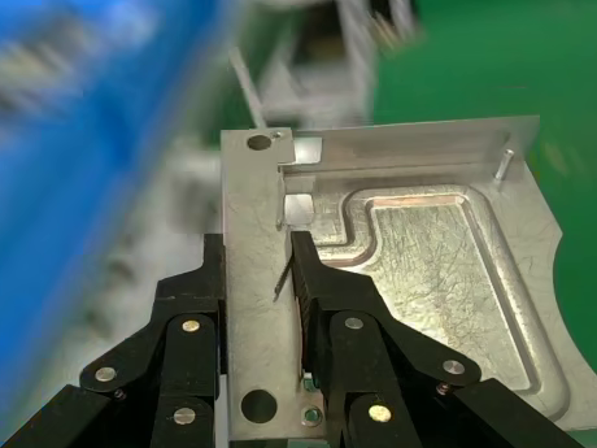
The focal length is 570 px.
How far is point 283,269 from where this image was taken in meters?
0.161

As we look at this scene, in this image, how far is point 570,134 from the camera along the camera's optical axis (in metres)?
0.569

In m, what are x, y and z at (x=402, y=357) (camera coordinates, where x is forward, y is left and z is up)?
(0.117, -0.021, -0.027)

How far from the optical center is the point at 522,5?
2.487ft

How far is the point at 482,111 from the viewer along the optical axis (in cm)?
62.5

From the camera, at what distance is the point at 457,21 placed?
0.774m

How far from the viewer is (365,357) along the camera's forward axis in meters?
0.112

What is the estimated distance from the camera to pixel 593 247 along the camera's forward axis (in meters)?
0.470

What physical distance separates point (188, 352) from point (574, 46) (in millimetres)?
683

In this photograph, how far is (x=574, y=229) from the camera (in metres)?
0.486

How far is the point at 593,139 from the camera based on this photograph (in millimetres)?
557

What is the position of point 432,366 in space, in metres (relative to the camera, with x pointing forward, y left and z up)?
(0.113, -0.026, -0.028)

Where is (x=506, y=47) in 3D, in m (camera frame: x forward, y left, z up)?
(0.702, -0.239, 0.205)
